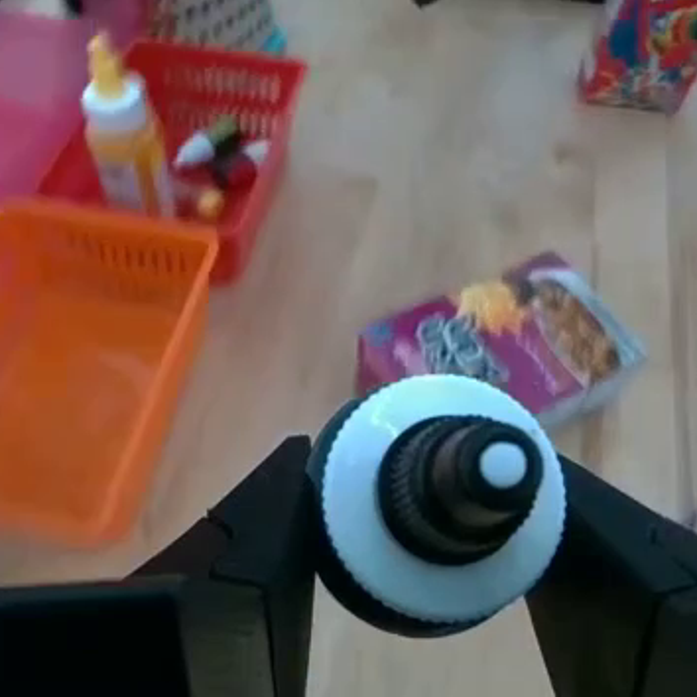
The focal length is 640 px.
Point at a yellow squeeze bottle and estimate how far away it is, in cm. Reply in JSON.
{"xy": [121, 132], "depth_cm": 29.7}
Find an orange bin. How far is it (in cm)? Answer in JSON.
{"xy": [6, 432], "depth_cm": 30.1}
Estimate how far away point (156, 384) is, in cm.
25.9
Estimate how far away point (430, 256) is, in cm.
38.1
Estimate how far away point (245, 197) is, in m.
0.39
